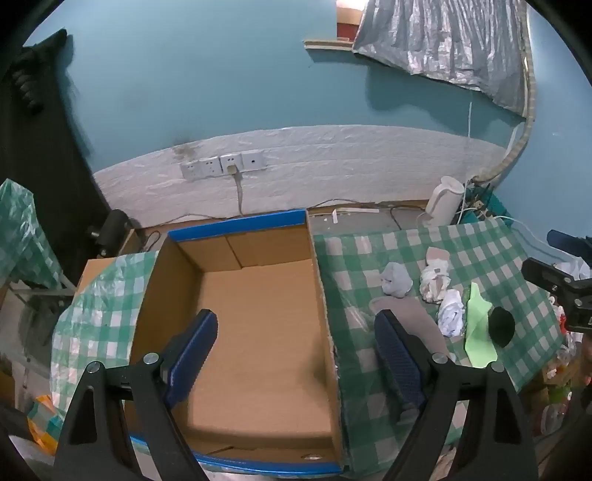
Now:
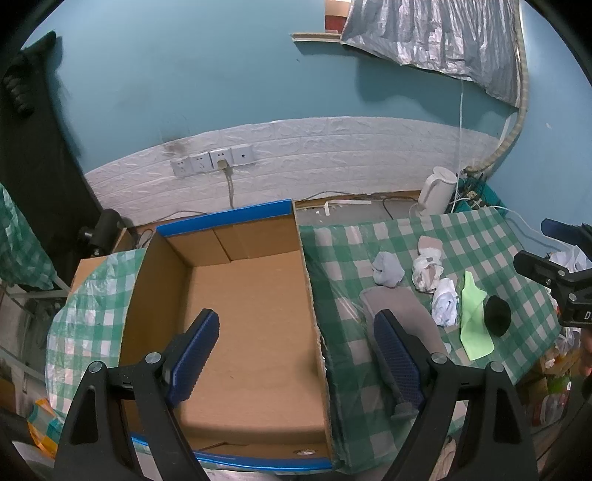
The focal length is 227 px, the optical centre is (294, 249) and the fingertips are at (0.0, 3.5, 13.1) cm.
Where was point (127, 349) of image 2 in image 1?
[136, 351]
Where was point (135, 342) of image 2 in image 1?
[144, 345]
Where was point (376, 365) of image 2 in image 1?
[382, 372]
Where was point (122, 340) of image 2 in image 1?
[132, 343]
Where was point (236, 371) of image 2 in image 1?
[245, 376]
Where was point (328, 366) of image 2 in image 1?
[338, 373]
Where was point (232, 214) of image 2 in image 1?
[245, 222]
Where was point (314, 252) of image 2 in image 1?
[325, 261]
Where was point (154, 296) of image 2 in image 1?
[162, 300]
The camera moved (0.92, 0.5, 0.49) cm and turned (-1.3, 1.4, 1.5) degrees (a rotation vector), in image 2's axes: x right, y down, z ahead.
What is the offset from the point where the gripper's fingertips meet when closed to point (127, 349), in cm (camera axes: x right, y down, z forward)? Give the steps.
In image 1: (136, 351)
Lens distortion: too large to triangulate
Estimated depth ≈ 19.8 cm
Right of the camera ≈ -20.0 cm
Down from the camera ≈ 12.0 cm
Offset = (right, down, depth) - fingertips = (-20.0, 12.0, 19.8) - (0.0, 3.5, 13.1) = (-20.0, 8.5, 6.7) cm
Is that point where the fingertips would close? no
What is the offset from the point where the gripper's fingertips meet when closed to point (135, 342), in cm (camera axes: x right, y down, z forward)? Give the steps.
In image 1: (144, 345)
Lens distortion: too large to triangulate
Estimated depth ≈ 21.6 cm
Right of the camera ≈ -19.9 cm
Down from the camera ≈ 11.7 cm
Offset = (right, down, depth) - fingertips = (-19.9, 11.7, 21.6) - (0.0, 3.5, 13.1) = (-19.9, 8.2, 8.5) cm
Is that point where the fingertips would close? no
